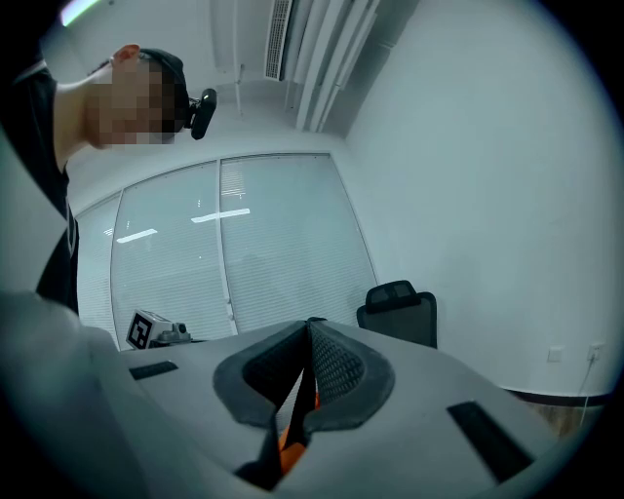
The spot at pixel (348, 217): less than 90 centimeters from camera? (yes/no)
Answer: No.
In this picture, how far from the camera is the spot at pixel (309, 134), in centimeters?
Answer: 143.3 centimeters.
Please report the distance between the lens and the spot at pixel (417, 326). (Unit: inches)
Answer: 27.1 inches.
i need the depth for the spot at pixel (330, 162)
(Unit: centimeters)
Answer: 138.1 centimeters.
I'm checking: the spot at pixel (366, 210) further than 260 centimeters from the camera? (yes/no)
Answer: No.
